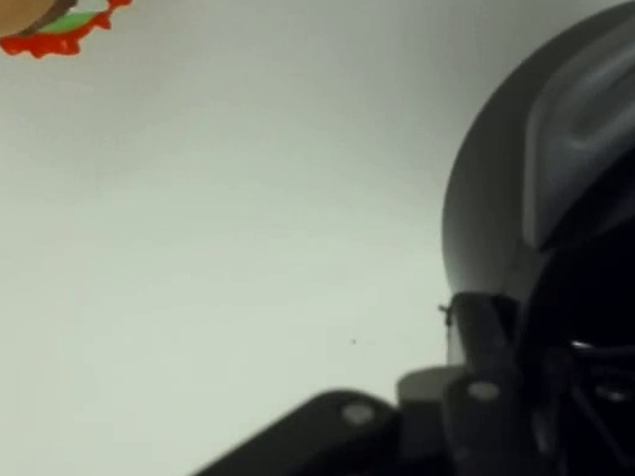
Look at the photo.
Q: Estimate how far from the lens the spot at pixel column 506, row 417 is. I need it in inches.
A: approx. 4.7in
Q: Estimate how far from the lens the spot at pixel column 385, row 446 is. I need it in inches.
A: approx. 4.6in
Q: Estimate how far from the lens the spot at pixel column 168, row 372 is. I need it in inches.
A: approx. 13.5in
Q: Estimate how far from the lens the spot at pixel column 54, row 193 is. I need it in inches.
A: approx. 12.5in
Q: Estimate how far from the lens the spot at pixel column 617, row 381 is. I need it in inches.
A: approx. 5.1in
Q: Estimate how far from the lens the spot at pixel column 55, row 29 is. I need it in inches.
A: approx. 10.2in
